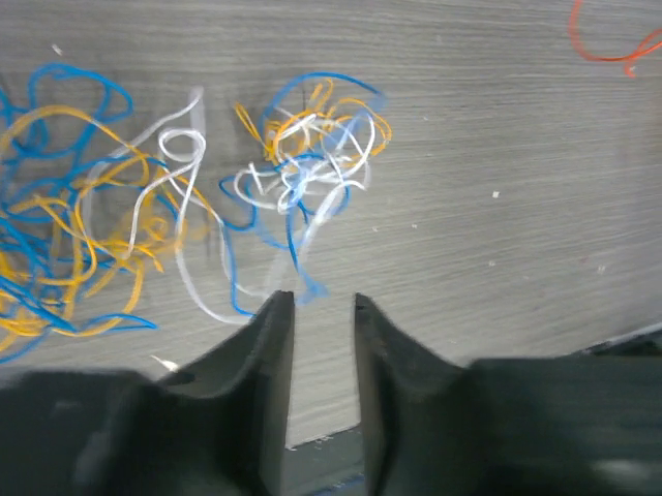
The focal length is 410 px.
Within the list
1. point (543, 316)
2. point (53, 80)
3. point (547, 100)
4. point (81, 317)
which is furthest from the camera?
point (543, 316)

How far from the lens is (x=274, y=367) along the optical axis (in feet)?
0.294

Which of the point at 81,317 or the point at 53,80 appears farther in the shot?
the point at 81,317

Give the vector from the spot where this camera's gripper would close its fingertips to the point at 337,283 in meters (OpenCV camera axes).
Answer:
(0.007, 0.006, 0.148)

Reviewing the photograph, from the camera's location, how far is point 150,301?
9.71 inches

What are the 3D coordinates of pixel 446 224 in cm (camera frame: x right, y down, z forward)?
(9.0, -2.0, 32.1)

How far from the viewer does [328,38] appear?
9.55 inches

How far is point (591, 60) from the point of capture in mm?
331

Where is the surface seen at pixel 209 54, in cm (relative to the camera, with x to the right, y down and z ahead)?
(-6.7, -10.7, 22.0)

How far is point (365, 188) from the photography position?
283mm

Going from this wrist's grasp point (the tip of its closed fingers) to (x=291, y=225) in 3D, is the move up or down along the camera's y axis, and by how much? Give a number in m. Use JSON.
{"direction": "up", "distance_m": 0.034}

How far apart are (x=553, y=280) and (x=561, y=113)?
6.26 inches

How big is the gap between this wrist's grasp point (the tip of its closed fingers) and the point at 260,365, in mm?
70

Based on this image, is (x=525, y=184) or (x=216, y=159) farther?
(x=525, y=184)

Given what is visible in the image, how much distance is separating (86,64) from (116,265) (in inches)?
4.18

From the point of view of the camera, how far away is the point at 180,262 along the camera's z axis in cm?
24.7

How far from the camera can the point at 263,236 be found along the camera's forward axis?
0.263m

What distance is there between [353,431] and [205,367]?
304 millimetres

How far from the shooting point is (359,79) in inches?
10.14

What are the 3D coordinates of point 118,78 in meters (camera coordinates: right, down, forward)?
(-0.110, -0.089, 0.206)

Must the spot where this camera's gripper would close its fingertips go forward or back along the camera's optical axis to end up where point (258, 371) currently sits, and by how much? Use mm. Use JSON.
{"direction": "back", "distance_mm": 72}

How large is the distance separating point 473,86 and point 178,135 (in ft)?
0.681

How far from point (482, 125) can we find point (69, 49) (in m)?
0.266

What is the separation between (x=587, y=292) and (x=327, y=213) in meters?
0.318

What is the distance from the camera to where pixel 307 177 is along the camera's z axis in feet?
0.864

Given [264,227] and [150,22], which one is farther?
[264,227]

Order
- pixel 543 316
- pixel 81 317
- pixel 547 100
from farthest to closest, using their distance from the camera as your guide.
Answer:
1. pixel 543 316
2. pixel 547 100
3. pixel 81 317
